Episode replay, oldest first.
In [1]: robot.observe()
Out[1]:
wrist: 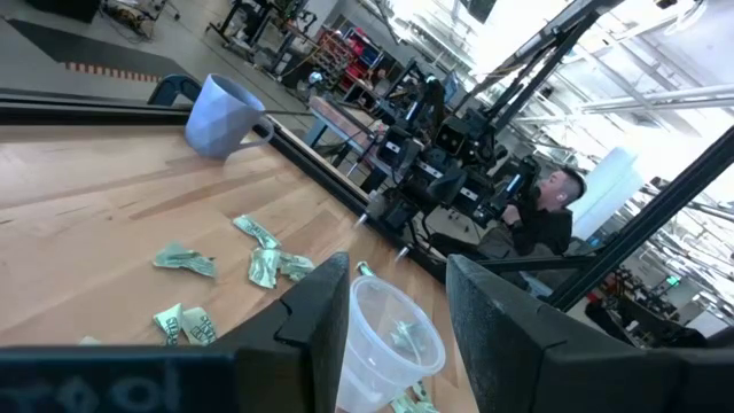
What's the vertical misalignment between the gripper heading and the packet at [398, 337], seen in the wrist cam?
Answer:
down by 198 mm
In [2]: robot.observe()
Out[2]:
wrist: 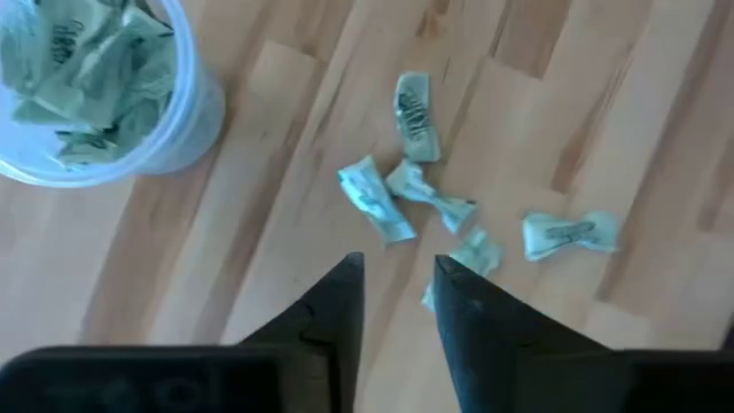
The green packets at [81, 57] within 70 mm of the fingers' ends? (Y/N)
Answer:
N
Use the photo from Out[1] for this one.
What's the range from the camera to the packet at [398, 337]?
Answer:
382 mm
